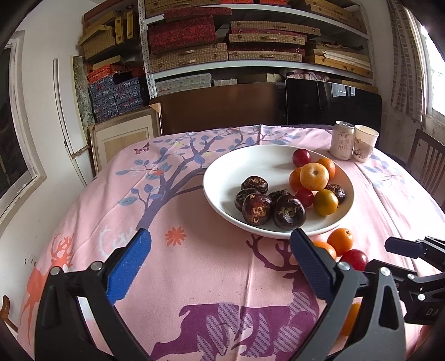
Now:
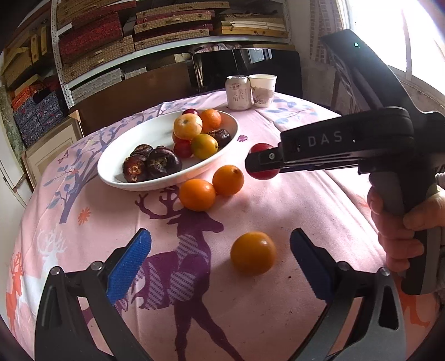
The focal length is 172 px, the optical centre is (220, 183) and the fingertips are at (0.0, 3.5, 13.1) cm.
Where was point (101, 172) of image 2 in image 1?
[209, 194]
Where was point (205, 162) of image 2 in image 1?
[333, 226]
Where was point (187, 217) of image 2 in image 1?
[303, 273]
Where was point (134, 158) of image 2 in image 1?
[260, 198]
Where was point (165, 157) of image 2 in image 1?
[296, 208]
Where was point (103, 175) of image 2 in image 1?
[212, 200]
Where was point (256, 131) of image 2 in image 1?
[359, 191]
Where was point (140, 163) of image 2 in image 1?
[265, 206]
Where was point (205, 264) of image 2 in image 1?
[313, 322]
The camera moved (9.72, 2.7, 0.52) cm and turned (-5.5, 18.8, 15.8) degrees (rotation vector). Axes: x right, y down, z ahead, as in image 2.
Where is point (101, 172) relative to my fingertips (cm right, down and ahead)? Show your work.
In image 1: (209, 194)
Lens distortion: too large to triangulate
Depth by eye ≈ 22.0 cm
Right of the camera ≈ -18.4 cm
Down from the camera ≈ -1.7 cm
From the fingertips = (right, down, depth) - fingertips = (-18.4, -1.7, 22.0) - (0.0, 3.5, 13.1) = (-18.4, -5.2, 8.9) cm
If I closed now, would that point be between the fingertips? no
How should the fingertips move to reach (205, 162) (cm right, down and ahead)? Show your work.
In image 1: (333, 226)
Lens distortion: too large to triangulate
Depth by eye ≈ 19.7 cm
Right of the camera = (x - centre x) * depth / focal length = (205 - 220) * 19.7 / 172 = -1.7 cm
Down from the camera = (y - centre y) * depth / focal length = (162 - 183) * 19.7 / 172 = -2.4 cm
From the fingertips = (right, down, depth) - fingertips = (-1.7, -2.4, 19.7) - (0.0, 3.5, 13.1) = (-1.7, -5.9, 6.6) cm
If I closed now, would that point be between the fingertips? no
